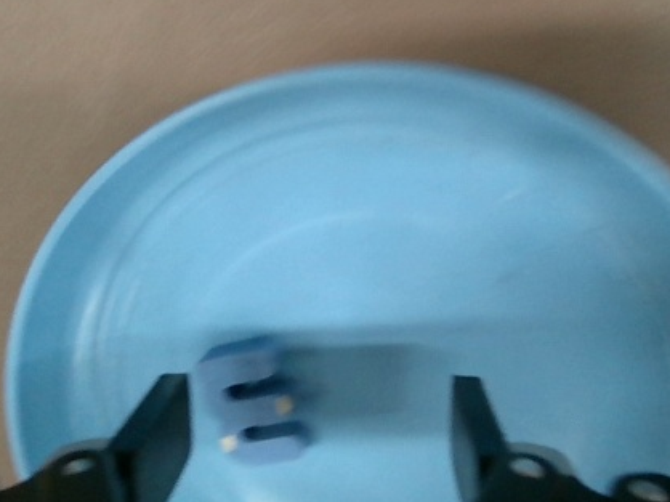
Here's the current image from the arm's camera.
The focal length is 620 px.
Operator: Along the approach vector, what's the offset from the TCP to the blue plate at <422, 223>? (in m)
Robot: Something like 0.007 meters.
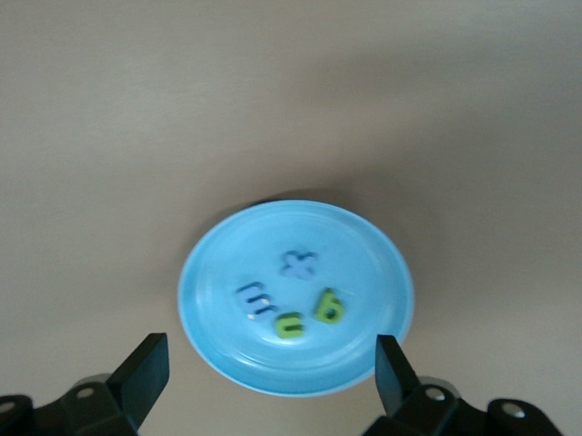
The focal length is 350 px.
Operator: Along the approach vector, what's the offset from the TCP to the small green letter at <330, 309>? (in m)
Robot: Something like 0.161 meters.
